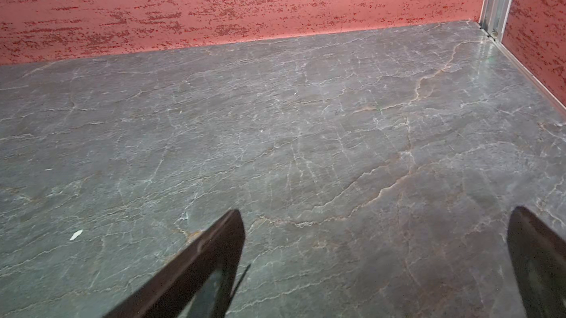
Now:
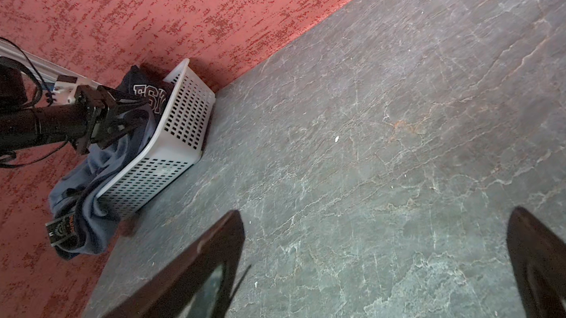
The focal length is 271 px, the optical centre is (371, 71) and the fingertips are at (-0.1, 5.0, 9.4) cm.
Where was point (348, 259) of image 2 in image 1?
out of view
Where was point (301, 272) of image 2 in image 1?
out of view
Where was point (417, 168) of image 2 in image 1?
out of view
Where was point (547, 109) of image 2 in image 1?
[391, 269]
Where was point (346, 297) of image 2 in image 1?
out of view
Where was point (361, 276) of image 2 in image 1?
out of view
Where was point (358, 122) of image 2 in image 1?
[133, 213]
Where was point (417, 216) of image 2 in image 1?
out of view
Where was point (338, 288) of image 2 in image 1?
out of view
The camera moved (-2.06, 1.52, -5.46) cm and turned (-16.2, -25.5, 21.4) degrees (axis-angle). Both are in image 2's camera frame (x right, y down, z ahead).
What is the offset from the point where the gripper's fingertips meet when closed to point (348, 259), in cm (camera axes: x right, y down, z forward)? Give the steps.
Match in image 1: out of view, so can't triangulate
Depth ≈ 26.9 cm
Right of the camera ≈ -2.3 cm
Down from the camera ≈ 17.5 cm
From the fingertips = (right, down, depth) - fingertips = (-2.3, 17.5, 26.9) - (-0.1, 5.0, 9.4) = (-2.2, 12.5, 17.5) cm
If I closed now, would that point be between the fingertips? no
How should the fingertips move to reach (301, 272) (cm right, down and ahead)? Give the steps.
Match in image 1: out of view, so can't triangulate
Depth ≈ 29.4 cm
Right of the camera ≈ -7.7 cm
Down from the camera ≈ 20.5 cm
From the fingertips = (right, down, depth) - fingertips = (-7.7, 20.5, 29.4) - (-0.1, 5.0, 9.4) = (-7.6, 15.5, 20.0) cm
If I closed now, would that point be between the fingertips? no
